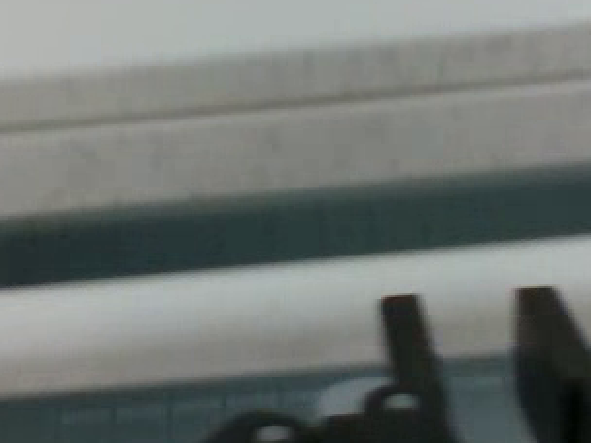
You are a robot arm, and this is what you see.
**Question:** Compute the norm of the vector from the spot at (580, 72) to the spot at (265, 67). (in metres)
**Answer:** Around 0.066 m.

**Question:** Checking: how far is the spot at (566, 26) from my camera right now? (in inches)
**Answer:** Around 9.5 in.

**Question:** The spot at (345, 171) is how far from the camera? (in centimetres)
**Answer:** Around 25.8 cm.

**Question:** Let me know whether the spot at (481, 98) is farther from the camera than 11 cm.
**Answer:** Yes.

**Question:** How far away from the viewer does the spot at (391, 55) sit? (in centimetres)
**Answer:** Around 24.5 cm.

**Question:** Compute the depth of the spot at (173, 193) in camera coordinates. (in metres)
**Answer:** Around 0.260 m.

